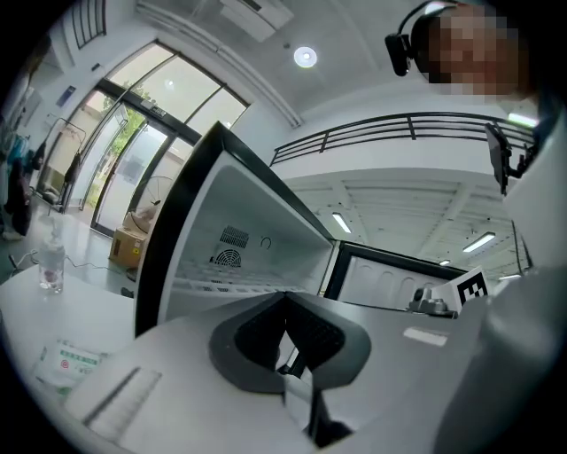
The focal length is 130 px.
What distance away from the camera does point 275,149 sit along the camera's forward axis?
3191mm

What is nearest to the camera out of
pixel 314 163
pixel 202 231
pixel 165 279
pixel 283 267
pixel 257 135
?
pixel 165 279

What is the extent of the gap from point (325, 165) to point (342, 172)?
13.73 inches

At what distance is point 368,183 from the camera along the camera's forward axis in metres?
1.86

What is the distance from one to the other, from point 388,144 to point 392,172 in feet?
1.61

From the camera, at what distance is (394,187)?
1635 millimetres

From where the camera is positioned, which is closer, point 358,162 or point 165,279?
point 165,279

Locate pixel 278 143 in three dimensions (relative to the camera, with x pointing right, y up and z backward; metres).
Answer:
(-0.116, 2.257, -3.229)

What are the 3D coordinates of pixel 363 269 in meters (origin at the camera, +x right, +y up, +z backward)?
(0.214, -0.111, -0.315)

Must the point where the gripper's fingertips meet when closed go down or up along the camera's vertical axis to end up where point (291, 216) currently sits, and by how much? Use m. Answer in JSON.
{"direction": "up", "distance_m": 0.071}

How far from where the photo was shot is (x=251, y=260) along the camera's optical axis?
415 millimetres

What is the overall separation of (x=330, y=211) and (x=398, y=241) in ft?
7.17

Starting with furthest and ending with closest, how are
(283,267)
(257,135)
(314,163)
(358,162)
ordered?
(257,135), (314,163), (358,162), (283,267)

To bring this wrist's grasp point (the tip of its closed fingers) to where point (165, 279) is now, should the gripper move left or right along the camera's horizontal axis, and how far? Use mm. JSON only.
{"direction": "left", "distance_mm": 108}

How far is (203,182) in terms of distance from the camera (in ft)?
0.34

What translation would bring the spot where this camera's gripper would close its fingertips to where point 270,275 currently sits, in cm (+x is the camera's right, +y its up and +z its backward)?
(-4.9, -10.5, -31.6)

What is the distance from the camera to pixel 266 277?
1.227 feet

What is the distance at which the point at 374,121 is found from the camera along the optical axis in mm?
1609

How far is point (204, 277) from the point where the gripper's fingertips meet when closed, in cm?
16.7

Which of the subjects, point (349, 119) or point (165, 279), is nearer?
point (165, 279)

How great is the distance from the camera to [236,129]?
2509 millimetres

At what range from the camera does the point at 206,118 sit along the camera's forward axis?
223.8 centimetres

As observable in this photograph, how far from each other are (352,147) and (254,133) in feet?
7.52

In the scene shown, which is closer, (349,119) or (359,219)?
(349,119)

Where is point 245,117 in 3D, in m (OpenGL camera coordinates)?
(-0.880, 2.614, -2.586)

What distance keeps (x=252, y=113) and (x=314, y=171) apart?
2.38 meters

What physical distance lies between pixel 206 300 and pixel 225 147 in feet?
0.60
